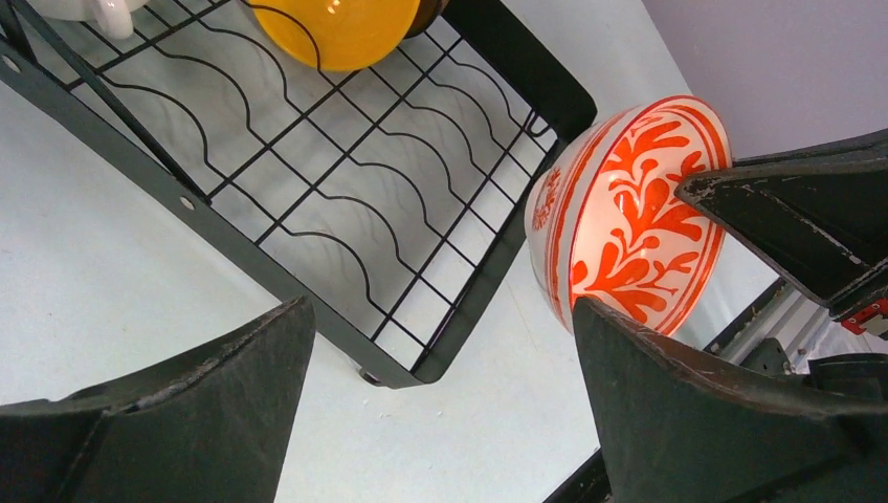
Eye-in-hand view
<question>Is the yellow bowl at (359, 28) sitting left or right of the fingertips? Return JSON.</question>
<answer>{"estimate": "left"}</answer>
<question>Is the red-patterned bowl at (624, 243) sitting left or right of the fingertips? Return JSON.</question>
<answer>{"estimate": "right"}</answer>
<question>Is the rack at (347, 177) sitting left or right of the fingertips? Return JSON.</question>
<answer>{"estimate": "left"}</answer>
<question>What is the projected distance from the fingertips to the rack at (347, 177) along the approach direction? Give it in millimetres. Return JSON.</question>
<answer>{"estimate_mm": 150}</answer>
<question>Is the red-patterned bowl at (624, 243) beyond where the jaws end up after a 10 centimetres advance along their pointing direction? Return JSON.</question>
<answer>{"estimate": false}</answer>
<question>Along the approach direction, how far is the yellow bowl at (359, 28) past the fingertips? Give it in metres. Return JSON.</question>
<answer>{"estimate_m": 0.231}</answer>
